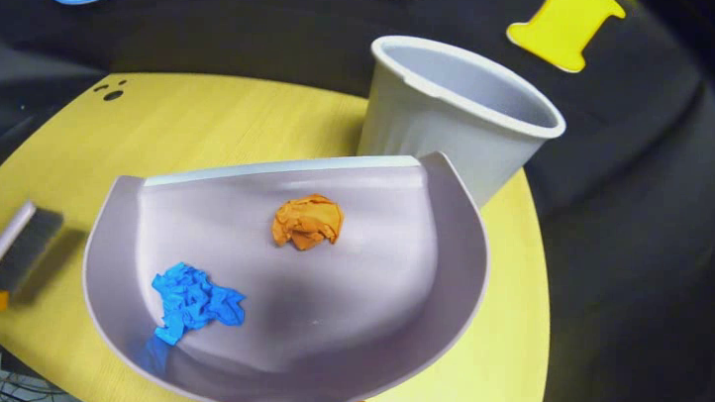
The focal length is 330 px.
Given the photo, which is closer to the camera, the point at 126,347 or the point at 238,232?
the point at 126,347

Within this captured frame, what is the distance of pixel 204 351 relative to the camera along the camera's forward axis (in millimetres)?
123

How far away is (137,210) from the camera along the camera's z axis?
6.21 inches

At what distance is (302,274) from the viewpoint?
157 mm

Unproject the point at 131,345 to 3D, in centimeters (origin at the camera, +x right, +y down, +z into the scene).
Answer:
(-9.3, 6.6, 9.4)

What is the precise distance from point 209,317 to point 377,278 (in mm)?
89

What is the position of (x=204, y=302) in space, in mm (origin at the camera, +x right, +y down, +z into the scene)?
(-75, 56, 136)

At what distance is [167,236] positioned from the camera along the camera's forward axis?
0.157 meters

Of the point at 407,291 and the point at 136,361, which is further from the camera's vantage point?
the point at 407,291

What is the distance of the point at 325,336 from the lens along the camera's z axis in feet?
0.455

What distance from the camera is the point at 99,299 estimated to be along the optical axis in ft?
0.328

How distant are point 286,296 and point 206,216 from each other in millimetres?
71

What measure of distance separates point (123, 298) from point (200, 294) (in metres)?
0.042

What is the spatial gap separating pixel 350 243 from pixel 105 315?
130 mm

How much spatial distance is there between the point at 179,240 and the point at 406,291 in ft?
0.425

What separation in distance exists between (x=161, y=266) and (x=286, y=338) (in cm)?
8.4

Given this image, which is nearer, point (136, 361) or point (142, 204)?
point (136, 361)

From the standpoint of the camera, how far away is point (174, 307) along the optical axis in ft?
0.430

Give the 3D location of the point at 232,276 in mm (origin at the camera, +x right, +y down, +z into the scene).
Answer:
(-65, 44, 151)

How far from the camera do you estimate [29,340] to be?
13.7 cm

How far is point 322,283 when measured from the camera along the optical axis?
155 mm
